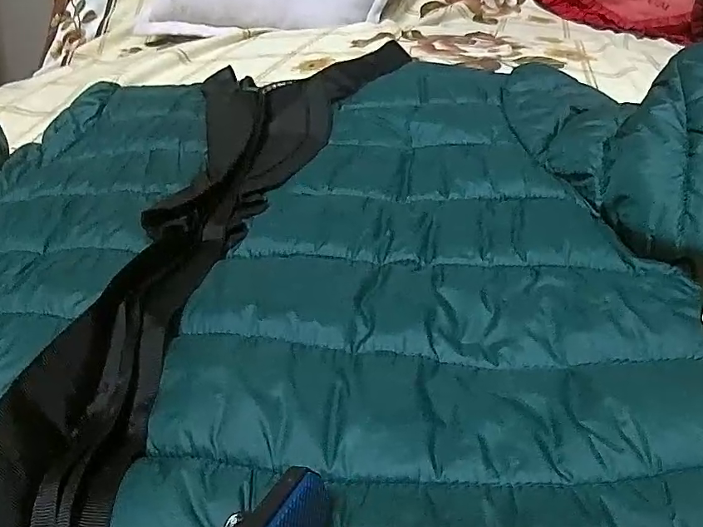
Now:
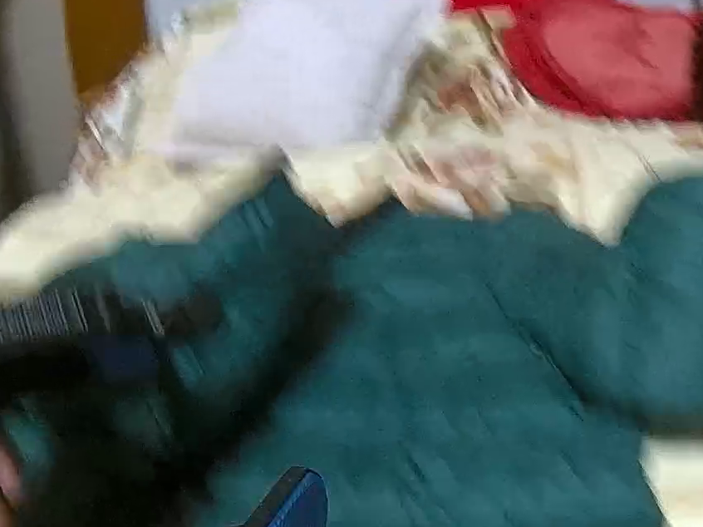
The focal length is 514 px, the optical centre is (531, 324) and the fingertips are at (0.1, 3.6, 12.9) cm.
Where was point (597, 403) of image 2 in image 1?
[646, 247]
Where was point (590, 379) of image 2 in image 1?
[638, 222]
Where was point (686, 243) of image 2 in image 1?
out of view
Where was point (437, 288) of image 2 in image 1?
[456, 131]
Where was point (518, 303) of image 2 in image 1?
[547, 149]
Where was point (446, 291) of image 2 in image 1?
[466, 134]
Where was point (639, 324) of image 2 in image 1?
[691, 171]
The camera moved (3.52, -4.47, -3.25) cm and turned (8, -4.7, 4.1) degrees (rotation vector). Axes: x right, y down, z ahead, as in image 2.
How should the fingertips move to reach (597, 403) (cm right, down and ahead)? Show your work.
Match in image 1: (646, 247)
Lens distortion: small
Corrected for the turn = (646, 247) rotated by (-8, 4.7, -4.1) degrees = (686, 309)
Shift in y = 309 - 403 = -94 px
Pixels from centre = 309 - 324 = -15 px
Depth = (focal length * move down - pixels from centre * move ahead) / shift = (514 * (-4.47) - (-15) * (-3.25)) / (-94) = (-2297.58 - 48.75) / (-94) = -2346.33 / (-94) = 25.0 cm
Right of the camera = (x - centre x) * depth / focal length = (597 - 531) * 25.0 / 514 = 3.2 cm
Down from the camera = (y - centre y) * depth / focal length = (403 - 324) * 25.0 / 514 = 3.8 cm
From the fingertips = (right, down, depth) - fingertips = (3.2, 3.8, 25.0) - (0.1, 3.6, 12.9) = (3.1, 0.2, 12.1) cm
If I closed now, would that point be between the fingertips? no
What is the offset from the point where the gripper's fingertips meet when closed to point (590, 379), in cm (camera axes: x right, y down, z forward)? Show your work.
Match in image 1: (638, 222)
Lens distortion: small
Corrected for the turn = (638, 222) rotated by (-8, 4.7, -4.1) degrees = (675, 285)
Shift in y = 285 - 379 = -94 px
Pixels from centre = 285 - 324 = -39 px
Depth = (focal length * move down - pixels from centre * move ahead) / shift = (514 * (-4.47) - (-39) * (-3.25)) / (-94) = (-2297.58 - 126.75) / (-94) = -2424.33 / (-94) = 25.8 cm
Right of the camera = (x - centre x) * depth / focal length = (590 - 531) * 25.8 / 514 = 3.0 cm
Down from the camera = (y - centre y) * depth / focal length = (379 - 324) * 25.8 / 514 = 2.8 cm
From the fingertips = (right, down, depth) - fingertips = (3.0, 2.8, 25.8) - (0.1, 3.6, 12.9) = (2.9, -0.8, 12.9) cm
If I closed now, would that point be between the fingertips? no
